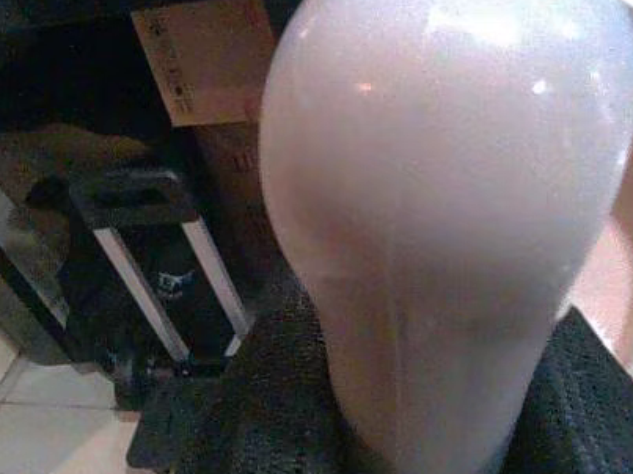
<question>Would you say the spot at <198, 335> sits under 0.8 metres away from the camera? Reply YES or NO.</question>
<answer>NO.</answer>
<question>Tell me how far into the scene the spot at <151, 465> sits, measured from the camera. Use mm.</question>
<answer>962 millimetres.</answer>
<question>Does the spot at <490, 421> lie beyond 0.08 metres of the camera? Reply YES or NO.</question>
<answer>NO.</answer>
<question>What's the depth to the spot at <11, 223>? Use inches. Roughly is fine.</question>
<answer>44 inches.</answer>
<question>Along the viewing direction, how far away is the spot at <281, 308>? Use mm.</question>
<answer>74 millimetres.</answer>
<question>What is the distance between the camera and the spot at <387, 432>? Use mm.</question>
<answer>63 millimetres.</answer>
